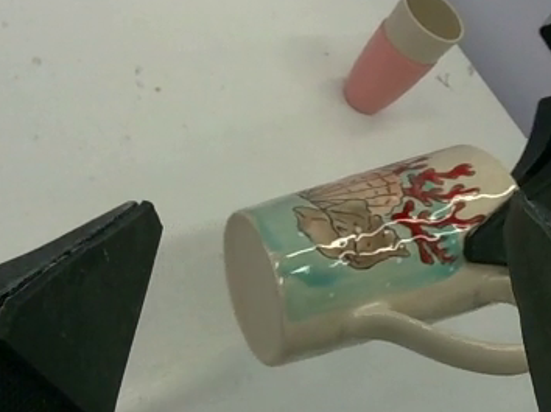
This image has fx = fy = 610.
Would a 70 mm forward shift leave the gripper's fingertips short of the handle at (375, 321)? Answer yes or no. No.
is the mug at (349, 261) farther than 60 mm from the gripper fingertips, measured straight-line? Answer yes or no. Yes.
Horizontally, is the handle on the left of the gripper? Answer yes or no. No.
